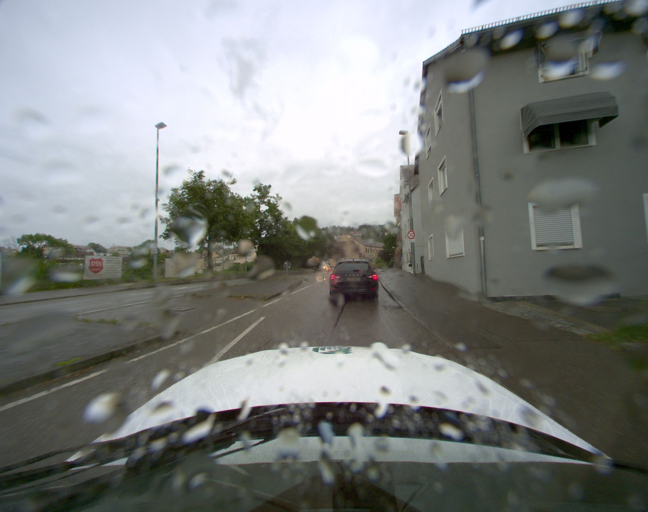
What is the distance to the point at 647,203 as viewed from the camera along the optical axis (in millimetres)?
6332

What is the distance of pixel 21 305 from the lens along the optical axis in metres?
7.89

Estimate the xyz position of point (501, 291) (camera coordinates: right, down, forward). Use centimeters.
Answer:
(493, 104, 689)

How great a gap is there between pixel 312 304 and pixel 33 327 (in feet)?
19.9

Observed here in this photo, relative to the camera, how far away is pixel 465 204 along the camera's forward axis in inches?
305

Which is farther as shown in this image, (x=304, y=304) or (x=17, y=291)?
(x=17, y=291)

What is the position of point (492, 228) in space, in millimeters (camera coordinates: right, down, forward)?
(4767, -744, 7032)

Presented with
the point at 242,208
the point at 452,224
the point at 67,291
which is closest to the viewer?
the point at 452,224

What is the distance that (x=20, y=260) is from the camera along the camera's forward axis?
15044mm

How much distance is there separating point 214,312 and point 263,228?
22.6 meters

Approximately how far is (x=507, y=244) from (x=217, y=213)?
57.1 ft

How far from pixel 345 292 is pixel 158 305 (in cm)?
603

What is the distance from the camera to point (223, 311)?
21.9 ft

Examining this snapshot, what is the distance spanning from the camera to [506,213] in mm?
6979

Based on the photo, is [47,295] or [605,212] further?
[47,295]

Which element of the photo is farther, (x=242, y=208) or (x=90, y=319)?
(x=242, y=208)

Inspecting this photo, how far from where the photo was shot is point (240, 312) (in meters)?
6.59

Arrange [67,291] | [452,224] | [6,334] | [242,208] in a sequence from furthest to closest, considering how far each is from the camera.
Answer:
[242,208] → [67,291] → [452,224] → [6,334]

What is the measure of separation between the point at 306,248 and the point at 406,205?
51.7ft

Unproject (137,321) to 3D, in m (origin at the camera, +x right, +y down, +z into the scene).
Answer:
(-4.06, 1.41, 5.16)

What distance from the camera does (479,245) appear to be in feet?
23.2

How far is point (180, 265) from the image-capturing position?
23.6 metres

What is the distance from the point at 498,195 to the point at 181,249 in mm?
20542
